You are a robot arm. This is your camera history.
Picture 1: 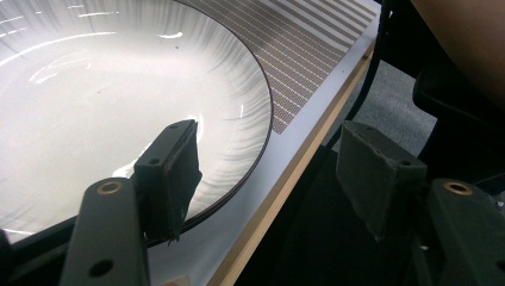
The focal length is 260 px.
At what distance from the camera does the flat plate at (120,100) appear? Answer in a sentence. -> The flat plate at (120,100) is at a depth of 6.5 in.
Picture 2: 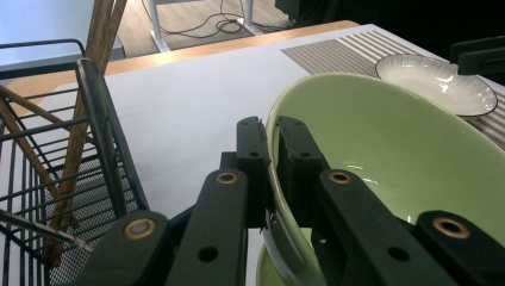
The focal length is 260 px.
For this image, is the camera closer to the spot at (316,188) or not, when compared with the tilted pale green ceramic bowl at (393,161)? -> yes
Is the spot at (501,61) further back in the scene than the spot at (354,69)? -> no
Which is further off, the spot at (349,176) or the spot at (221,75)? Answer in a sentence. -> Between the spot at (221,75) and the spot at (349,176), the one that lies farther from the camera is the spot at (221,75).
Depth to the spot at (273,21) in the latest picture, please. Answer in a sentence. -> In camera coordinates, the spot at (273,21) in the latest picture has a depth of 92.2 in.
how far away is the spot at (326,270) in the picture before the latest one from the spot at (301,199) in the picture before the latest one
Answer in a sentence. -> A string stretched from the spot at (301,199) in the picture before the latest one to the spot at (326,270) in the picture before the latest one would measure 2.5 in.
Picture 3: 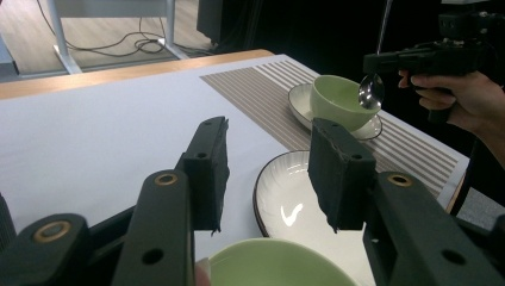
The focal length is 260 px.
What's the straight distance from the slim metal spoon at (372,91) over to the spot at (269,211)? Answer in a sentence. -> The segment joining the slim metal spoon at (372,91) and the spot at (269,211) has a length of 8.4 in.
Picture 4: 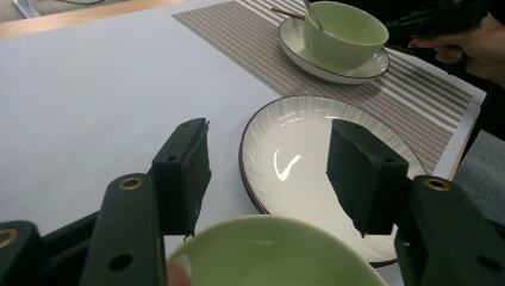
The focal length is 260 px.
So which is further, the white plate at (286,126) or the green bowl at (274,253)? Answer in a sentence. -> Of the two, the white plate at (286,126) and the green bowl at (274,253), the farther is the white plate.
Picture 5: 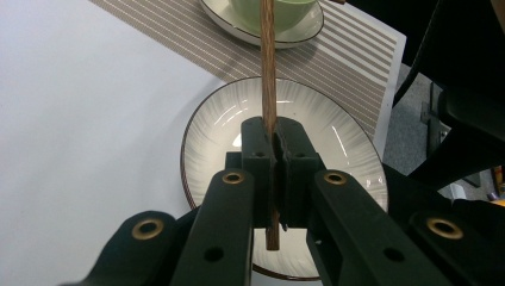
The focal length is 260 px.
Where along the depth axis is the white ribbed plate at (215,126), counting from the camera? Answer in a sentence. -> The camera sees the white ribbed plate at (215,126) at a depth of 9.1 in.
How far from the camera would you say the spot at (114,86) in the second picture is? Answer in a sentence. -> Measured from the camera, the spot at (114,86) in the second picture is 15.9 in away.
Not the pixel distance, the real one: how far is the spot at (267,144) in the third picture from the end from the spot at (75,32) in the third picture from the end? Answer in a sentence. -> Between the spot at (267,144) in the third picture from the end and the spot at (75,32) in the third picture from the end, the distance is 89.7 in.
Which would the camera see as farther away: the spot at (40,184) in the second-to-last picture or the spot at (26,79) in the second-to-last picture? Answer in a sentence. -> Seen from the camera, of the spot at (40,184) in the second-to-last picture and the spot at (26,79) in the second-to-last picture the further one is the spot at (26,79) in the second-to-last picture.
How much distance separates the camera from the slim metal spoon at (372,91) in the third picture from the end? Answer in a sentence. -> The camera sees the slim metal spoon at (372,91) in the third picture from the end at a depth of 13.7 in.
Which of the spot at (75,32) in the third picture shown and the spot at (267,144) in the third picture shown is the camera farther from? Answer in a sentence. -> Of the pair the spot at (75,32) in the third picture shown and the spot at (267,144) in the third picture shown, the one farther out is the spot at (75,32) in the third picture shown.
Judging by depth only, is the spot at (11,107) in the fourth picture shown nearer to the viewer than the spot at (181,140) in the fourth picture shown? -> no
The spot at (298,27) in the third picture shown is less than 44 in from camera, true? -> no
